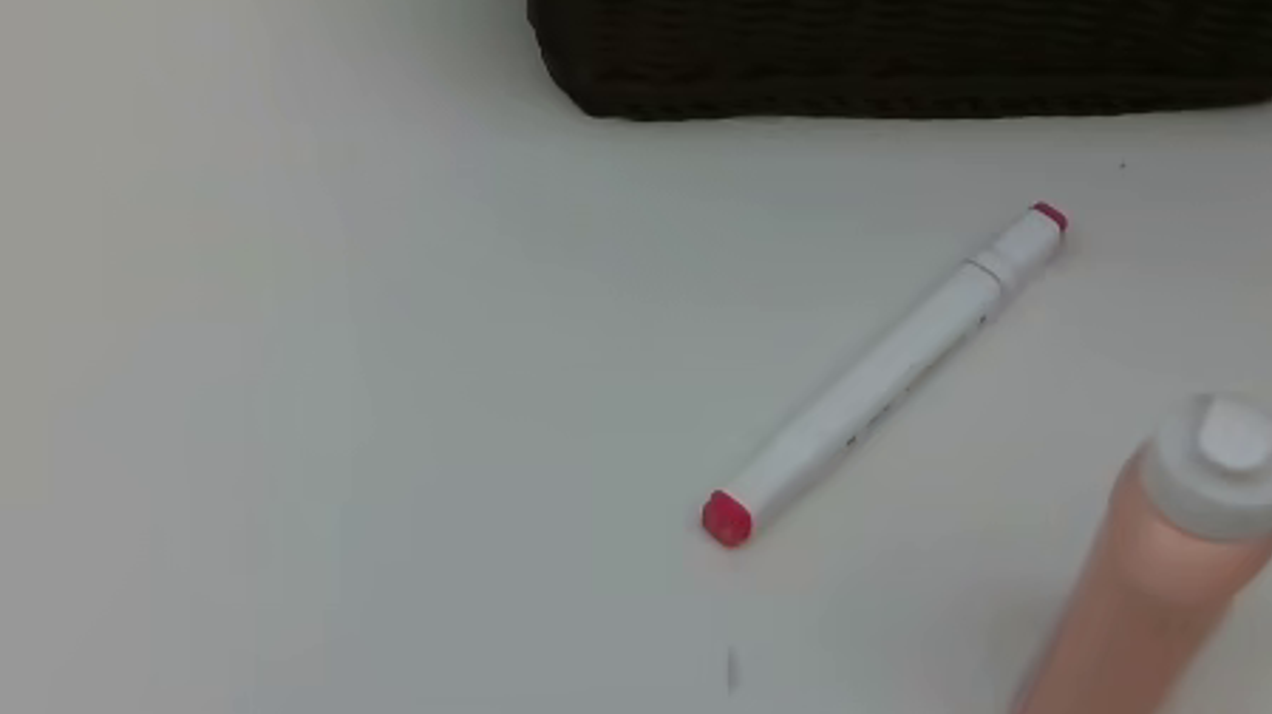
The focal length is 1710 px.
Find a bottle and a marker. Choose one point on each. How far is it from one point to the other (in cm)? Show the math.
Bottle: pixel (1143, 619), depth ~ 35.0 cm
Marker: pixel (893, 372), depth ~ 46.3 cm
Offset in the image plane ~ 6.5 cm
Depth offset = 46.3 - 35.0 = 11.3 cm
Distance = sqrt(offset in the image plane**2 + depth offset**2) = sqrt(6.5**2 + 11.3**2) = 13.0 cm
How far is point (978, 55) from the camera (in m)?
0.502
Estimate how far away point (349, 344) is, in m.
0.460
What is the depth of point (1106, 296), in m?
0.498
